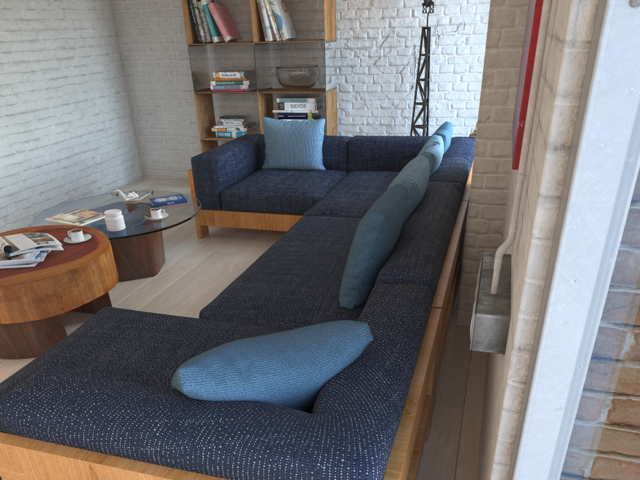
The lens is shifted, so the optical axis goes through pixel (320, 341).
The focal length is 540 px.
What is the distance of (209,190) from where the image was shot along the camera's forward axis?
410 cm

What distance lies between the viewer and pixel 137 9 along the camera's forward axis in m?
5.38

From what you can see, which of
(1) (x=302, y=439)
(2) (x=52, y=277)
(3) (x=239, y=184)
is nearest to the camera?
(1) (x=302, y=439)

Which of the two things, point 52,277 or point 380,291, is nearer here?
point 380,291

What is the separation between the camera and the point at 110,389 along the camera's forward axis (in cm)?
141

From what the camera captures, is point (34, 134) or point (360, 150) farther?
point (34, 134)

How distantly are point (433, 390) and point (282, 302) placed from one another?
73 centimetres

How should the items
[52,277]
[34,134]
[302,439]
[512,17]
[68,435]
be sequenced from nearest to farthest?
[302,439], [68,435], [512,17], [52,277], [34,134]

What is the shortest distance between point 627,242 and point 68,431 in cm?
125

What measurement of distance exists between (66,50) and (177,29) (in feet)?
3.55

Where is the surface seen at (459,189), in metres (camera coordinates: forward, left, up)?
(3.04, -0.78, 0.85)

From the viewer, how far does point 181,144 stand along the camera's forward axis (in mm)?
5944

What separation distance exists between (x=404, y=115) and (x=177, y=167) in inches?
102

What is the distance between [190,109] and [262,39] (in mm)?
1163

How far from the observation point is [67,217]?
11.5 ft

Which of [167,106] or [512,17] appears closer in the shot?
[512,17]

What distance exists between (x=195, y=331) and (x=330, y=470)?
1.14m

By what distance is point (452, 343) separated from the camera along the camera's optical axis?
2.82 m

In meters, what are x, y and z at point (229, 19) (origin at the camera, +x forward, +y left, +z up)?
(5.06, 0.84, 3.00)

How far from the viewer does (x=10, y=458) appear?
4.68ft

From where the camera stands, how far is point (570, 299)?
0.89 m

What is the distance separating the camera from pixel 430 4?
4319 millimetres

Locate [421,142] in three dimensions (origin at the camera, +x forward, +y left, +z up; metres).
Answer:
(4.27, -0.80, 1.56)
